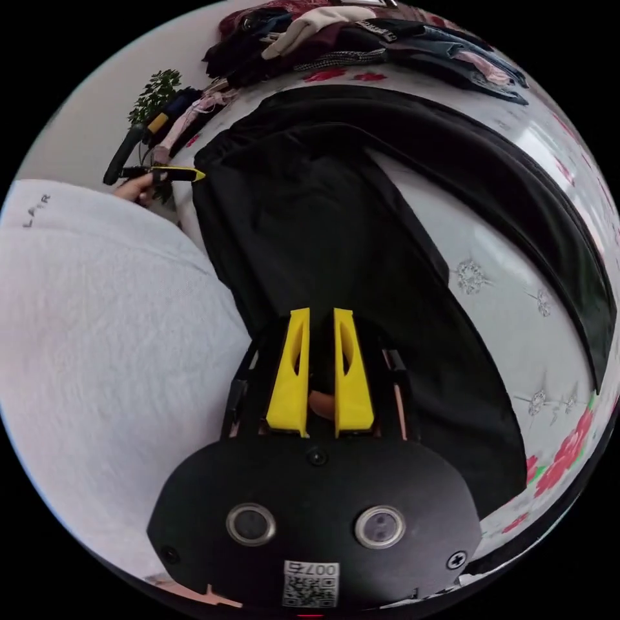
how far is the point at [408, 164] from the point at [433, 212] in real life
4.5cm
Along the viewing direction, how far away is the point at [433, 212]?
9.3cm
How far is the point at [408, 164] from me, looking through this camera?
9.5cm
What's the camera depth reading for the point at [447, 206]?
8.8cm
